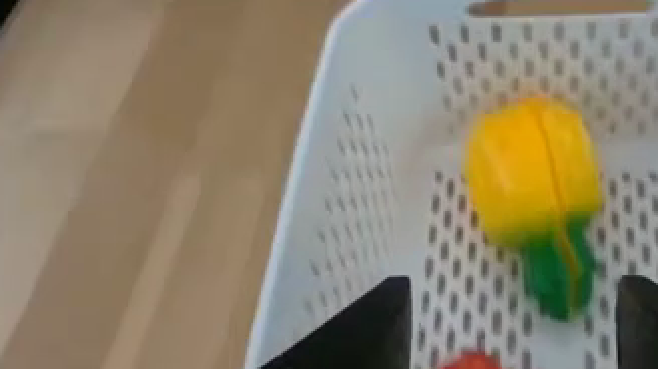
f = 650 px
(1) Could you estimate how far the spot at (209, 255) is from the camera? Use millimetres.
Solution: ~280 millimetres.
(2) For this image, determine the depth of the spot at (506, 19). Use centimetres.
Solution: ~21.1 centimetres.
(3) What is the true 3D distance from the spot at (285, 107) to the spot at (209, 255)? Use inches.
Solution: ~3.1 inches.
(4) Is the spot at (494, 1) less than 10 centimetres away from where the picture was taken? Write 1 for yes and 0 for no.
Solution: 0
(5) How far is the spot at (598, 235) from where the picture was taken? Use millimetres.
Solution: ~230 millimetres.
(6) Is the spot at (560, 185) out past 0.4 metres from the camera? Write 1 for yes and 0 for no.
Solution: 0
